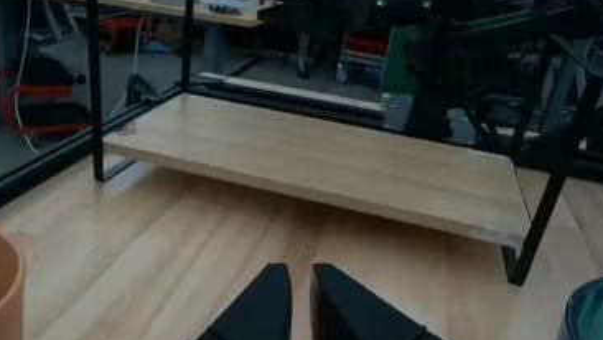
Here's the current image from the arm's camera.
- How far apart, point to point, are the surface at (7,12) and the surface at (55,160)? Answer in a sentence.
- distance from the surface at (7,12) to the surface at (55,160) is roughly 2535 mm
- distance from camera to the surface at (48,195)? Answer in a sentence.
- The estimated depth of the surface at (48,195) from the camera is 486 mm.
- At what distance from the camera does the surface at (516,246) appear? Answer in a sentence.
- Measured from the camera, the surface at (516,246) is 453 mm away.
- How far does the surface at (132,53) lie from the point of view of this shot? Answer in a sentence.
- In camera coordinates, the surface at (132,53) has a depth of 3667 mm.
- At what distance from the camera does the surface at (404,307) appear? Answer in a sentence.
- The camera is separated from the surface at (404,307) by 408 mm.
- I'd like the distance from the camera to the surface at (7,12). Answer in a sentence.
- Measured from the camera, the surface at (7,12) is 2605 mm away.
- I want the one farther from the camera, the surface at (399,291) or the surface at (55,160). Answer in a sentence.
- Depth comparison of the surface at (399,291) and the surface at (55,160): the farther is the surface at (55,160).
